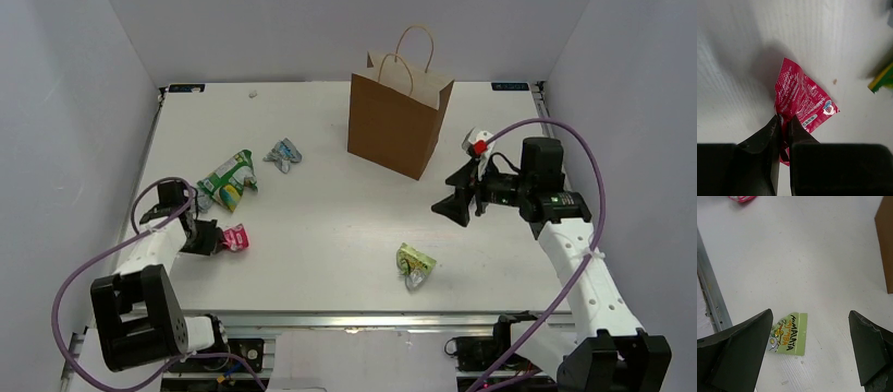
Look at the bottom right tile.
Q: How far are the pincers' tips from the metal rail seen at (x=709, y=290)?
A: ~37.6 cm
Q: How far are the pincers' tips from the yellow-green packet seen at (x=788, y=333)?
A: ~19.5 cm
